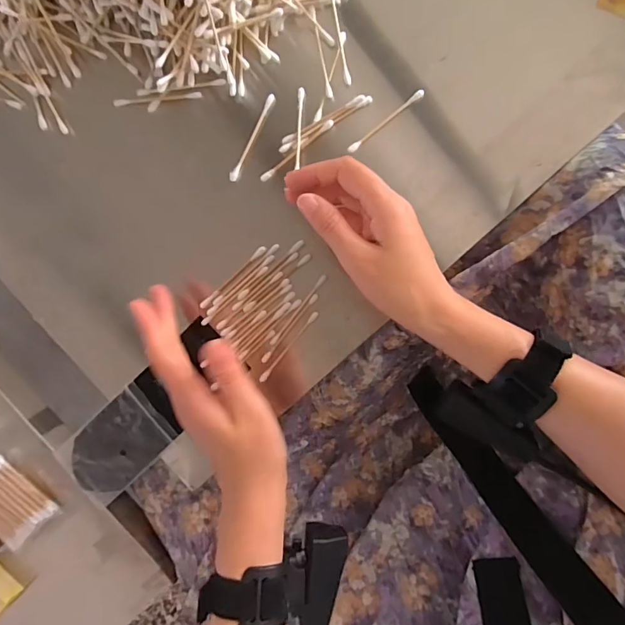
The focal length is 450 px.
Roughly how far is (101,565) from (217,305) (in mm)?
271

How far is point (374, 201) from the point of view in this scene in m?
0.276

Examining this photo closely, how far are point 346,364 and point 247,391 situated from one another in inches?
5.27

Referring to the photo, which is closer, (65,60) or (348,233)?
(348,233)

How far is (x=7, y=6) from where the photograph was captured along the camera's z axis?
0.343 meters

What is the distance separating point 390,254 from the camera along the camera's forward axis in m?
0.275

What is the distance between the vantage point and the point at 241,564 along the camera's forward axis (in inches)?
11.87

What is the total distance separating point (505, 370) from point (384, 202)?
13.0 centimetres

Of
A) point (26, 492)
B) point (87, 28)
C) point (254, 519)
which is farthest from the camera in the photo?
point (26, 492)

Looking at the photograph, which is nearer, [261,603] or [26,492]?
[261,603]

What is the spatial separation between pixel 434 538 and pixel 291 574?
13.3 cm

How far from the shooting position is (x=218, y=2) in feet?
1.023

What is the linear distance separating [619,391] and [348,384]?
21.7 centimetres

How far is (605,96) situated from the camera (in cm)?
31.2

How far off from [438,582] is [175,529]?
231 mm

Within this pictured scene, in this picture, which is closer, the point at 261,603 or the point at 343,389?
the point at 261,603

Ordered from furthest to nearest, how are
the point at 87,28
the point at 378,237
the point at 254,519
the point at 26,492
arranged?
the point at 26,492, the point at 87,28, the point at 254,519, the point at 378,237

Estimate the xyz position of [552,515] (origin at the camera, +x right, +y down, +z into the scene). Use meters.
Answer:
(0.175, 0.146, 0.319)

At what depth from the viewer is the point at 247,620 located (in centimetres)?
28.9

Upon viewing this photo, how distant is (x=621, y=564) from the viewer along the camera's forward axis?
0.941 ft

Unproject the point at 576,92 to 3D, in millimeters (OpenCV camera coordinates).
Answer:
(207, -172, 323)

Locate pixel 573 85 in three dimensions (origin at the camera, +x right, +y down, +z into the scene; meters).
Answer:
(0.206, -0.178, 0.324)

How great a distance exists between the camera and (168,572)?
431 millimetres
